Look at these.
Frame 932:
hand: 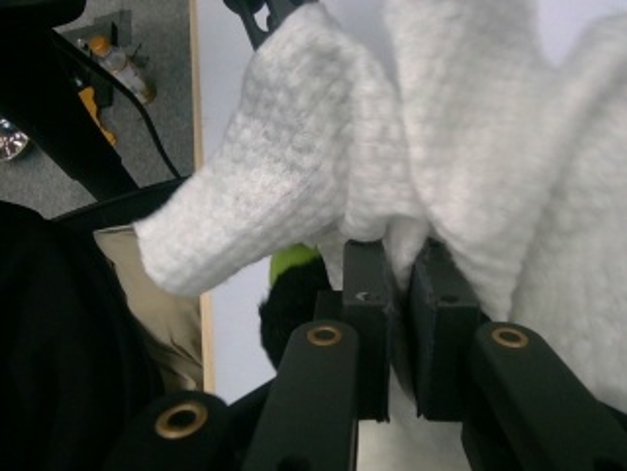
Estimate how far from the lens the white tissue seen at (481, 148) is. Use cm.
8.0 cm

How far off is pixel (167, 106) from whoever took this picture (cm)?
117.1 cm

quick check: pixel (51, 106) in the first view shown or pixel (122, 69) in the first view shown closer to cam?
pixel (51, 106) in the first view shown

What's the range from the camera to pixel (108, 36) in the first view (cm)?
126.3 cm

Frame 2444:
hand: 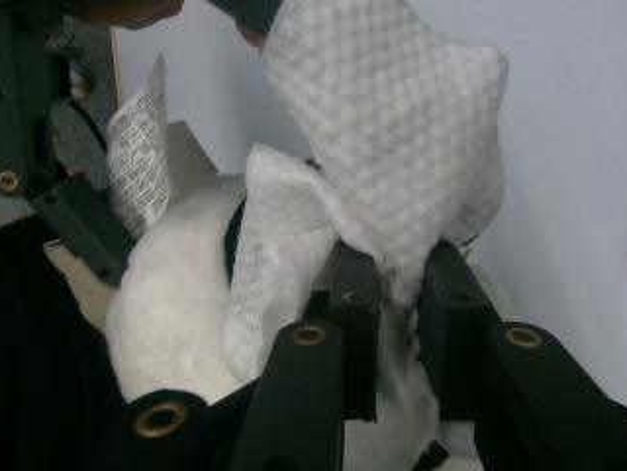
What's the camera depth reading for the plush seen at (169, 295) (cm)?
14.5 cm

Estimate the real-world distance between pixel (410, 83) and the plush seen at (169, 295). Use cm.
10.4 cm

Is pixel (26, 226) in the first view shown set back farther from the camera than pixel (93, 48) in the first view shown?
nope

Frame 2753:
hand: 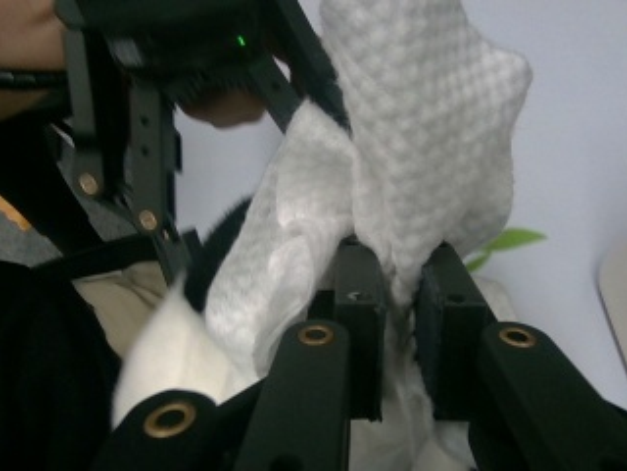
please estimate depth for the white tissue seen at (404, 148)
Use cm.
7.8 cm

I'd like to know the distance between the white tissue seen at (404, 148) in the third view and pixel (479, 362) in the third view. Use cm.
4.0 cm

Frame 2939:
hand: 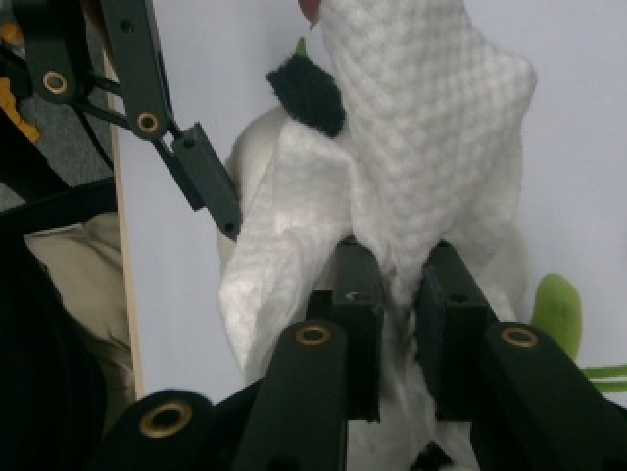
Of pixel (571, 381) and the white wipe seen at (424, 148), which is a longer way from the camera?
the white wipe seen at (424, 148)

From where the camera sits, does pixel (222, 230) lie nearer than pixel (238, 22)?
yep

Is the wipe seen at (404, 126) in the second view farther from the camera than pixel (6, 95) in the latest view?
nope

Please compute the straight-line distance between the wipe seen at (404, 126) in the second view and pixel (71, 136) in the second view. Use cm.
126.5 cm

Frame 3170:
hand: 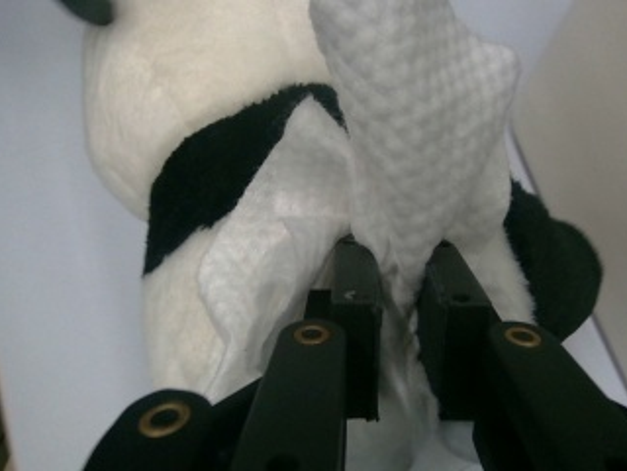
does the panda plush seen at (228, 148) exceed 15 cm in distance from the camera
nope

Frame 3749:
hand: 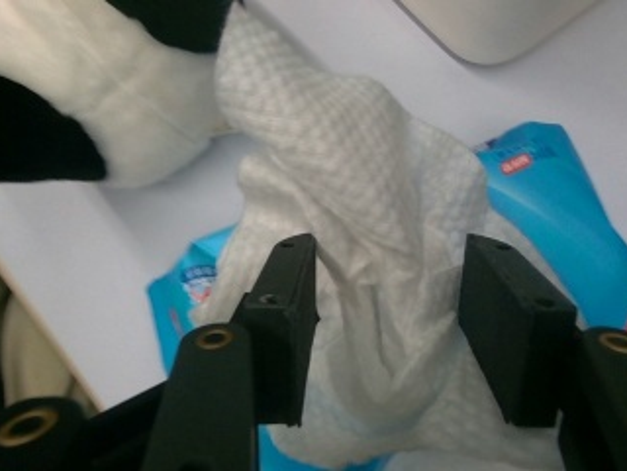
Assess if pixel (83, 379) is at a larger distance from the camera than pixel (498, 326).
yep

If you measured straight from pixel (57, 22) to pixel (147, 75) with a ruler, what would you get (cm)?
3.7 cm

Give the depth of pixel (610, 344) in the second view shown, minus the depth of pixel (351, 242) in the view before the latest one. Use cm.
14.0 cm

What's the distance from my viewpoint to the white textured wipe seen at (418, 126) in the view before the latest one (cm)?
7.6 cm

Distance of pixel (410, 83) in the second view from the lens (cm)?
8.2 cm

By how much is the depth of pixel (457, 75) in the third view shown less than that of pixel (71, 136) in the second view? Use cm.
107.3 cm

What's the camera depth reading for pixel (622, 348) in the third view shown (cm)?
28.0 cm

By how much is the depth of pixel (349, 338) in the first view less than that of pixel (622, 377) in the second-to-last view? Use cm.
14.3 cm

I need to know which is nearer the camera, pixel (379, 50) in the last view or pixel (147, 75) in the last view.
pixel (147, 75) in the last view

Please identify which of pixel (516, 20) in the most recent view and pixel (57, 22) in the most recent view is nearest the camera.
pixel (57, 22) in the most recent view

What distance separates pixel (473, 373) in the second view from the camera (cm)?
7.4 cm

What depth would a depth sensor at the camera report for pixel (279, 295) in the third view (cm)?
9.6 cm

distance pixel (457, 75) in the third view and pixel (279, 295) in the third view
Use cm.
5.8 cm

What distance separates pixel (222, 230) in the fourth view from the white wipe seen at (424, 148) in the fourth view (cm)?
7.8 cm

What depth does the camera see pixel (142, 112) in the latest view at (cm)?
20.7 cm

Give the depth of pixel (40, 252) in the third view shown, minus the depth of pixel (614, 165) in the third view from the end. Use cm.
88.0 cm

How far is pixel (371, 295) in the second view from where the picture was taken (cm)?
7.7 cm

